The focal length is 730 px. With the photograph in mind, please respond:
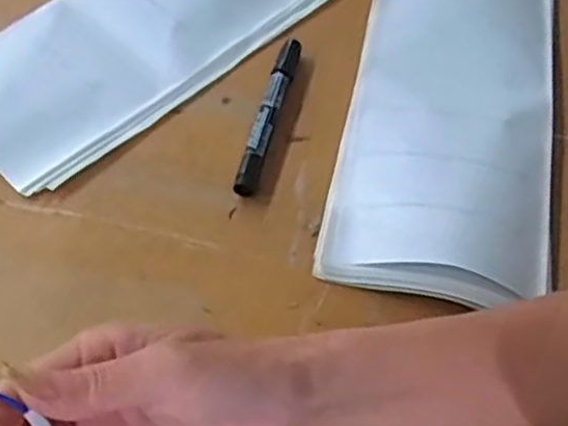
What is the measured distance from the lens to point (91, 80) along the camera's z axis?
501 mm

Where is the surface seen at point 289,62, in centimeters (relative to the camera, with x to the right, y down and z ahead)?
(0.4, -10.6, 51.4)

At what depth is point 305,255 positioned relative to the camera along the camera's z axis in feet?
1.434

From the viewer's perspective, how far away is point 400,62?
0.524m

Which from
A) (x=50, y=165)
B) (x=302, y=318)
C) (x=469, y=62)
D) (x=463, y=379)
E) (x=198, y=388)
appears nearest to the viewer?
(x=198, y=388)

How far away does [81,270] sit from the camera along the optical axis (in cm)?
42.5

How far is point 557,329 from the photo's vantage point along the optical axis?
338 mm

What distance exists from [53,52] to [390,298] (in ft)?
0.945

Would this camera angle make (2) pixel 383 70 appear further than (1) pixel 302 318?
Yes

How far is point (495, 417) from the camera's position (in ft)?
1.110

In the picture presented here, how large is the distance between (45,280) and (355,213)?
187mm

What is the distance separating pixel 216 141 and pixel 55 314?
154mm

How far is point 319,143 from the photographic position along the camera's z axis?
0.489 meters

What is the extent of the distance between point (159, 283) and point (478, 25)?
298 millimetres

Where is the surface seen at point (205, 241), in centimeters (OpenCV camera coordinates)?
(-4.8, 1.7, 44.1)

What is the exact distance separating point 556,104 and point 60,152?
0.342 metres

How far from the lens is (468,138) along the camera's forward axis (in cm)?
47.2

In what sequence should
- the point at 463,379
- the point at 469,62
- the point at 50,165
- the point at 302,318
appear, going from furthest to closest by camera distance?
1. the point at 469,62
2. the point at 50,165
3. the point at 302,318
4. the point at 463,379

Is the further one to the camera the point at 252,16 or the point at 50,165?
the point at 252,16

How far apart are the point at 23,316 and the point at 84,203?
84 mm

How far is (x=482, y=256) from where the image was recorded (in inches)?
16.27

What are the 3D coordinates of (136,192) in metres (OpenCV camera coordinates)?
(-0.093, -0.013, 0.460)

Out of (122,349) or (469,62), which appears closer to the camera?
(122,349)
